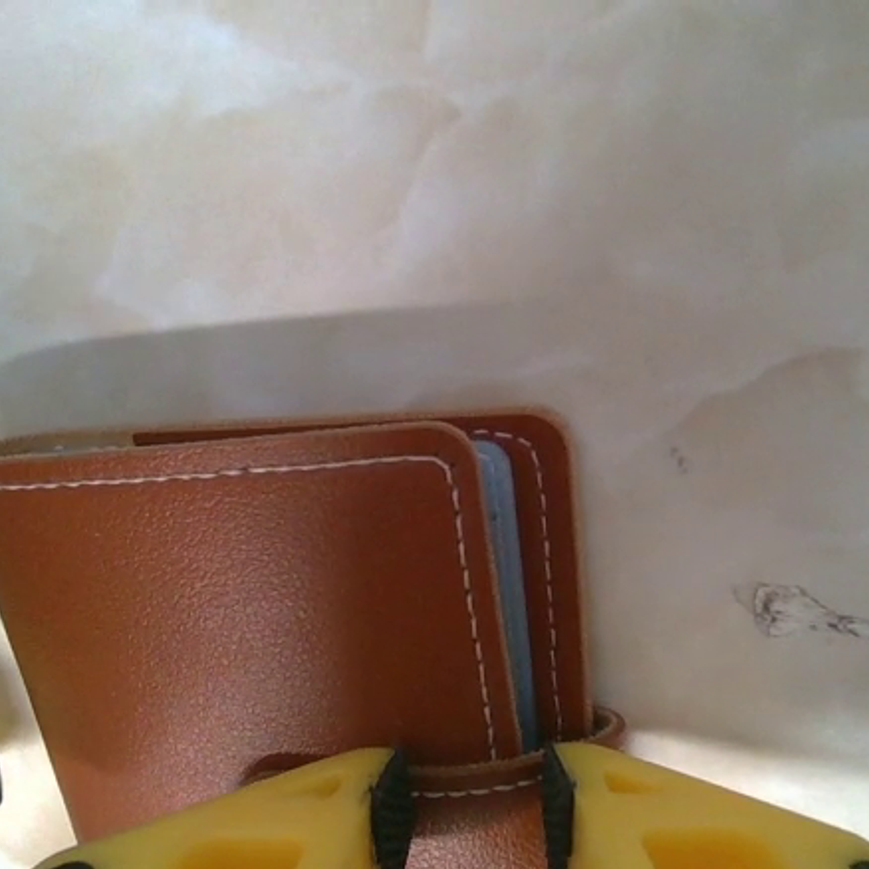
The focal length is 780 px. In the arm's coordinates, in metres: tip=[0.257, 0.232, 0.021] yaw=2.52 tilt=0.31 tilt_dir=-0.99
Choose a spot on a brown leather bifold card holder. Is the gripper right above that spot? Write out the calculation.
Brown leather bifold card holder: at (237, 604)
Where the gripper would land: (473, 779)
Gap right in the image ~ -0.028 m
Gap up in the image ~ 0.020 m
Image right, in the arm's axes = (cos(yaw), sin(yaw)) = (cos(2.52), sin(2.52)) = (-0.813, 0.582)
Image up, in the arm's axes = (-sin(yaw), cos(yaw)) = (-0.582, -0.813)
Move = gap right * image right + gap up * image up = -0.028 * (-0.813, 0.582) + 0.020 * (-0.582, -0.813) = (0.011, -0.033) m
Goal = tip + move = (0.257, 0.232) + (0.011, -0.033) = (0.268, 0.199) m
Length of the move = sqrt(0.011**2 + (-0.033)**2) = 0.035 m
Lined up (within 0.02 m)? 0.035 >= 0.02, so no
